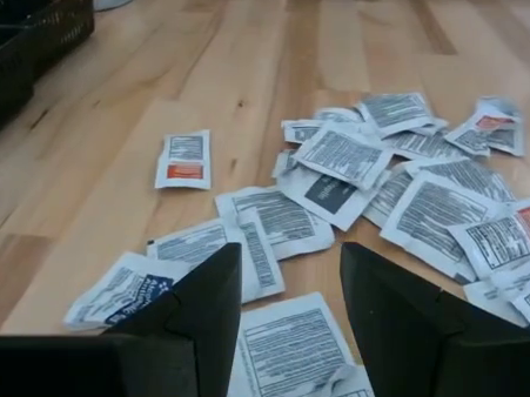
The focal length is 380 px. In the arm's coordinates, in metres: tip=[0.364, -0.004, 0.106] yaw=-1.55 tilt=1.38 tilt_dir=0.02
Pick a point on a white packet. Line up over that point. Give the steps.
White packet: at (183, 162)
Spot straight below the gripper: (292, 384)
Error right in the picture ≈ -0.059 m
Error up in the picture ≈ 0.135 m
Picture right, in the arm's axes = (cos(yaw), sin(yaw)) = (cos(-1.55), sin(-1.55)) = (0.021, -1.000)
Picture up, in the arm's axes = (-sin(yaw), cos(yaw)) = (1.000, 0.021)
Move = error right × picture right + error up × picture up = -0.059 × (0.021, -1.000) + 0.135 × (1.000, 0.021) = (0.134, 0.062) m
Goal = tip + move = (0.364, -0.004) + (0.134, 0.062) = (0.498, 0.058) m
Length of the move = √(0.134² + 0.062²) = 0.148 m
Already lined up (within 0.02 m)? 0.148 ≥ 0.02, so no
